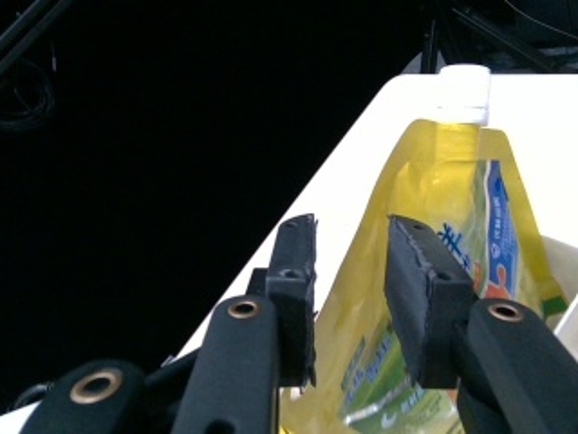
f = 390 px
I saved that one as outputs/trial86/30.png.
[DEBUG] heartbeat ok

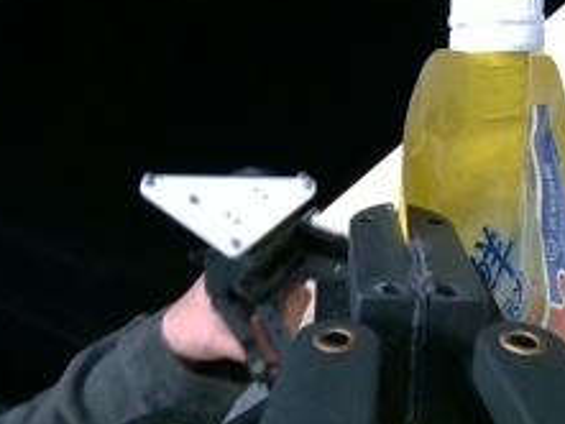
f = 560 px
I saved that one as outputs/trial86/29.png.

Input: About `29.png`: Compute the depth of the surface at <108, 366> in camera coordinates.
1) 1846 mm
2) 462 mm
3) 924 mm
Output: 2
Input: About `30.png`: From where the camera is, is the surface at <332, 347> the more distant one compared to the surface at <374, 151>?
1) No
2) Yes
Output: 1
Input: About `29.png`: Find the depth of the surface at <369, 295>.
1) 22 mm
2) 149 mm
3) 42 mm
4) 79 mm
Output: 4
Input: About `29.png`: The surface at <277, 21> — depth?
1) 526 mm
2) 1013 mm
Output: 2
